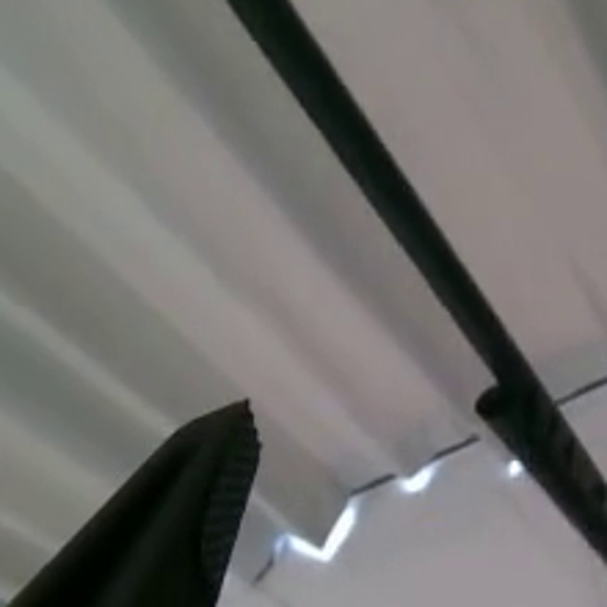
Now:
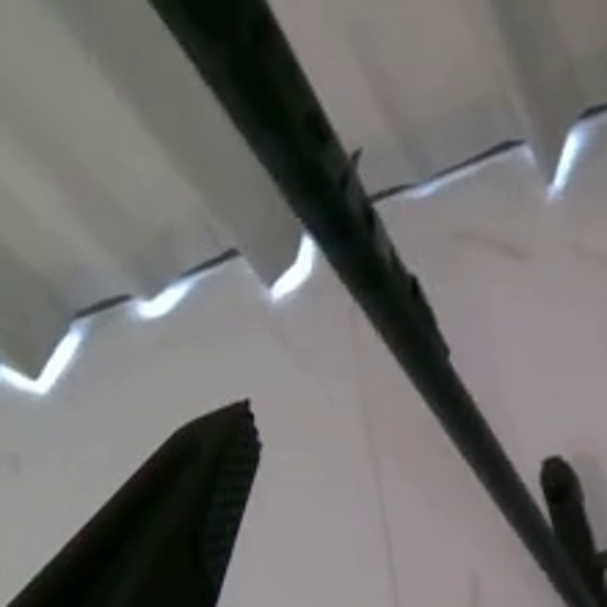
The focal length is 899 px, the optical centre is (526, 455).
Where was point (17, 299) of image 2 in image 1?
[307, 482]
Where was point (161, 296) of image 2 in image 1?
[419, 475]
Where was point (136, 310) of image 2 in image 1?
[400, 487]
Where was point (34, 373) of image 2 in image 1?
[319, 543]
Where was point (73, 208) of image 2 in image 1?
[353, 416]
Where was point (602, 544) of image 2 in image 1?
out of view
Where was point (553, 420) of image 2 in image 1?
out of view
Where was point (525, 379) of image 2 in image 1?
out of view
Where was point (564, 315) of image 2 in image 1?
out of view
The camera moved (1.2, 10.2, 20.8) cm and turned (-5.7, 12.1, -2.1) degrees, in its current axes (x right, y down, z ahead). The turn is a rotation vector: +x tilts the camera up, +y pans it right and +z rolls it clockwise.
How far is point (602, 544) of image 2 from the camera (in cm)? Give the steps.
In image 1: out of view, so can't triangulate
Depth ≈ 93.7 cm
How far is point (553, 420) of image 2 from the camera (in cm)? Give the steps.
In image 1: out of view, so can't triangulate
Depth ≈ 103.4 cm
